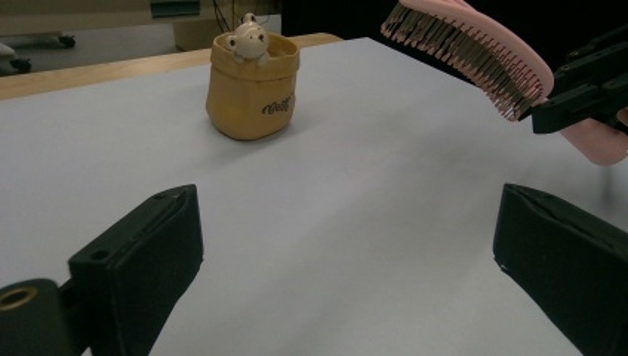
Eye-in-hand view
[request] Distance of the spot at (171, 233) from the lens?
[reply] 0.074 m
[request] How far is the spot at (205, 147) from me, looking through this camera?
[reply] 0.285 m
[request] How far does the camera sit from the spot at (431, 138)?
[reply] 0.364 m
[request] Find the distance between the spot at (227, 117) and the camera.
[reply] 0.284 m
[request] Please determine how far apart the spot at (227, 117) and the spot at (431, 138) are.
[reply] 0.225 m
